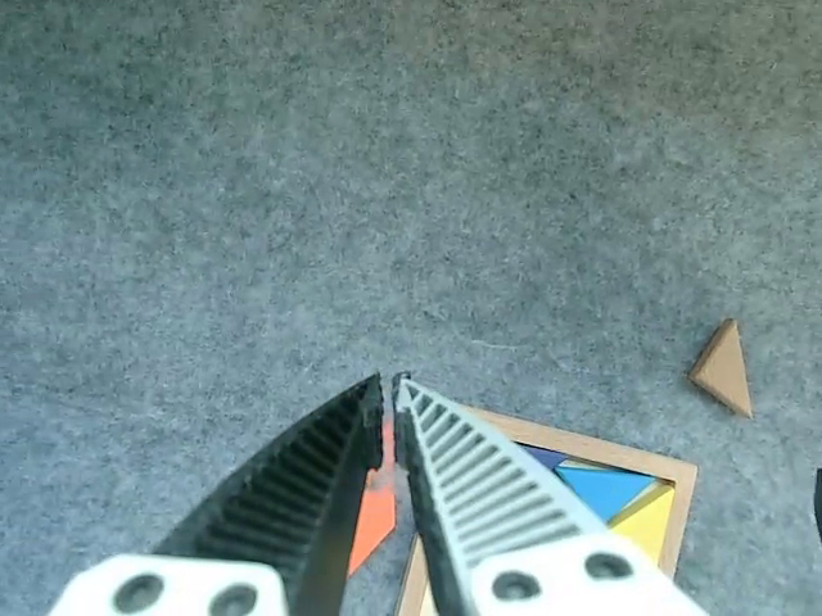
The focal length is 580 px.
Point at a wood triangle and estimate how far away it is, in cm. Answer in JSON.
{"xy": [723, 370], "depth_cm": 27.5}
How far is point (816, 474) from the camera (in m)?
0.28
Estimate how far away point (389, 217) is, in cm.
27.3
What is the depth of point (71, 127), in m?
0.26
